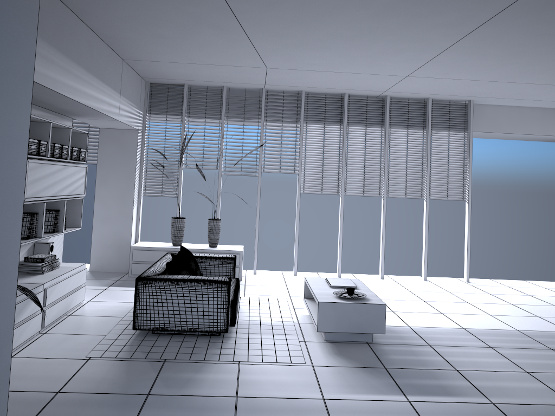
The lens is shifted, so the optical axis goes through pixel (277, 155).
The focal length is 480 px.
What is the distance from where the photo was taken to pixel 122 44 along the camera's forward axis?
5.70 meters

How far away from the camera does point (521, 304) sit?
6514mm

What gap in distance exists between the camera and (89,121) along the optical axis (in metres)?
6.60

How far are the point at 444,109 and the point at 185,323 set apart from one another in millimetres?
5812

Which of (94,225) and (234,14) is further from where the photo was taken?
(94,225)

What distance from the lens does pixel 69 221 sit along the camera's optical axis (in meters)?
6.09

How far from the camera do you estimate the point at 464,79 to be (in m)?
6.66

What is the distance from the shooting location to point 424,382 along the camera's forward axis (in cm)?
369

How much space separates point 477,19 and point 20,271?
5052 millimetres

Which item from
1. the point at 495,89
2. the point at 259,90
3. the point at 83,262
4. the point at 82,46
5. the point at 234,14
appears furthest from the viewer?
the point at 83,262

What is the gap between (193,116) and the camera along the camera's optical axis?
7.99 meters

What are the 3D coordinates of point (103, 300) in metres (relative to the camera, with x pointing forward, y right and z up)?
(5.65, -2.05, -1.73)

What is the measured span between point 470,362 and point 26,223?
14.4 ft

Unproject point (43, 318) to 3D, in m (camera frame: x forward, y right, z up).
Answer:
(4.44, -2.17, -1.52)

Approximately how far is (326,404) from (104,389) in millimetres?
1537

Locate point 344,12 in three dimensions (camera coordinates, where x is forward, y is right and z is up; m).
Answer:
(4.33, 0.61, 1.29)

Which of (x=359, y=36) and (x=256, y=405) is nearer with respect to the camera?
(x=256, y=405)

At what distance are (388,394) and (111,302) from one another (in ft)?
11.4

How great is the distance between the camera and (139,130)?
24.8 ft

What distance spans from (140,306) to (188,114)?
411 cm

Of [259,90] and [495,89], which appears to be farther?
[259,90]

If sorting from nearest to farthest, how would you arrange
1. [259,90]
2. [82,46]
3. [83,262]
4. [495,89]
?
[82,46]
[495,89]
[259,90]
[83,262]

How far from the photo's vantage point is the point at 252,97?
824 centimetres
